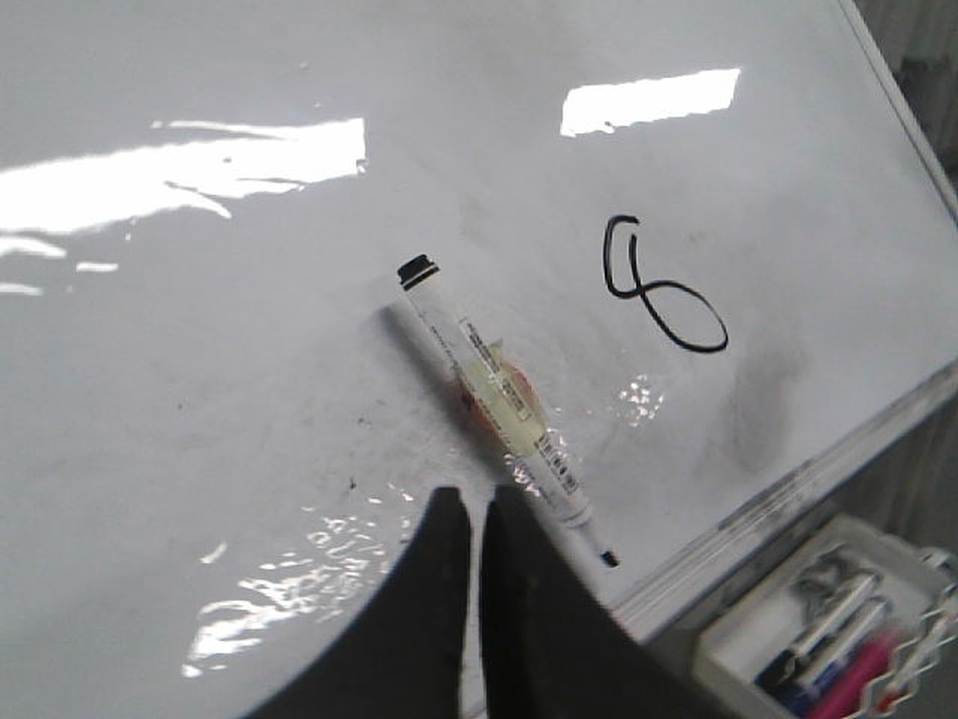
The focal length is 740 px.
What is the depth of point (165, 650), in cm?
21.4
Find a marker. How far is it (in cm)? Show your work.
Location: (520, 427)
Edges: (406, 264), (616, 565)
Span in the image = √((616 − 406)² + (565 − 264)²) = 367 px
True span ≈ 14.7 cm
Depth = focal length × true span / span in the image = 740 × 14.7 / 367 = 29.6 cm
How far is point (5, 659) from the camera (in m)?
0.195
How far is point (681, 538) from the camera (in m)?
0.324
